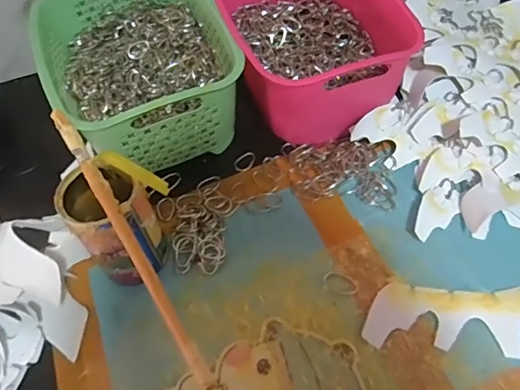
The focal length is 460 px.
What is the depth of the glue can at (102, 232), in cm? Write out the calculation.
Endpoints: (75, 169), (158, 272)
Real span ≈ 11.7 cm
Span in pixels = √((158 - 75)² + (272 - 169)²) = 132 px
Distance = focal length · real span / span in pixels = 460 · 11.7 / 132 = 40.8 cm
